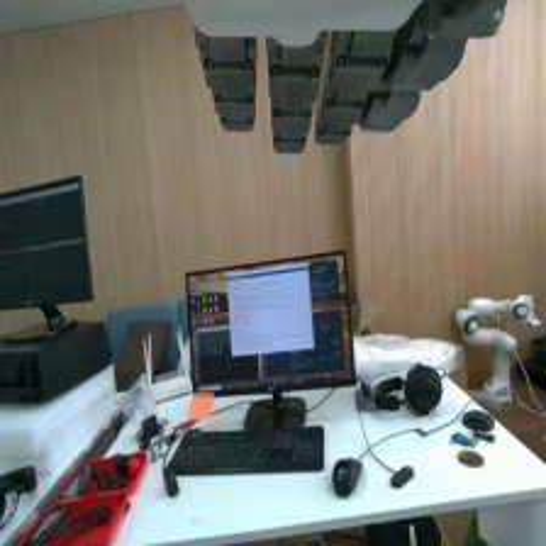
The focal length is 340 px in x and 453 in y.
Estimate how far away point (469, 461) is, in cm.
81.5
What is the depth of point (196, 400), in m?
1.099
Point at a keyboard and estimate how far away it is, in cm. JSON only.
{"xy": [298, 449], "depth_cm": 92.1}
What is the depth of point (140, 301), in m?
2.820
